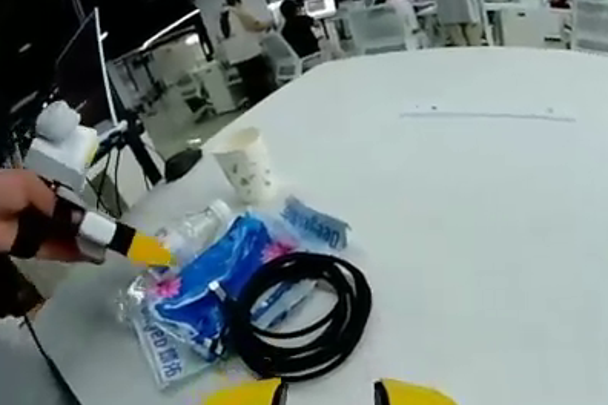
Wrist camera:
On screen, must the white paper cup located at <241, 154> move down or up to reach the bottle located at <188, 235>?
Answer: Down.
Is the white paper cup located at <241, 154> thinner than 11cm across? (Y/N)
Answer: Y.
